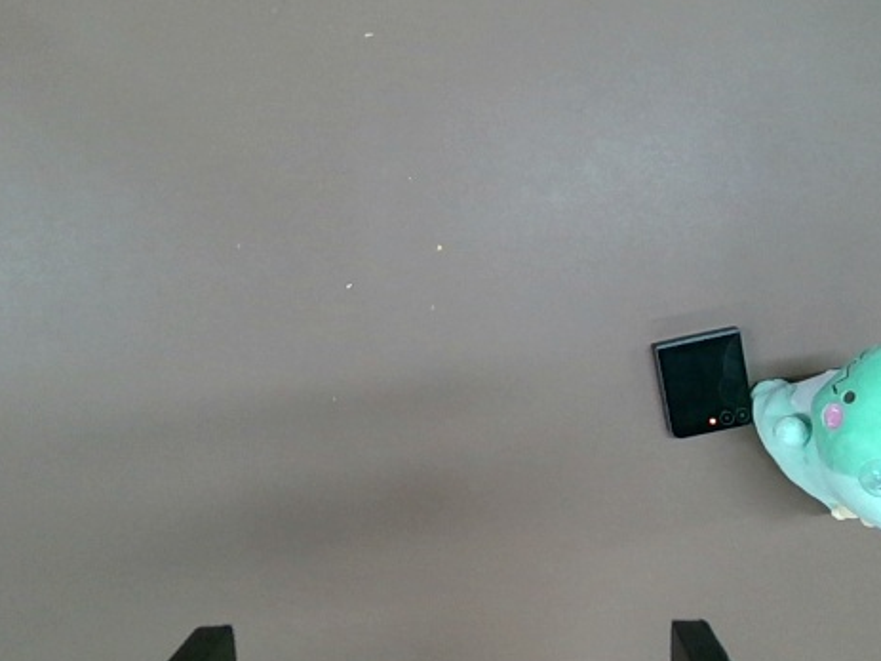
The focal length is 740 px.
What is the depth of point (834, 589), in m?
0.65
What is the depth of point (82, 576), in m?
0.66
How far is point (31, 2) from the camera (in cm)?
59.3
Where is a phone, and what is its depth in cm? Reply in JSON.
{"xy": [703, 381], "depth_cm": 61.6}
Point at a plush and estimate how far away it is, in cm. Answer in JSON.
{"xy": [878, 433], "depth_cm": 45.7}
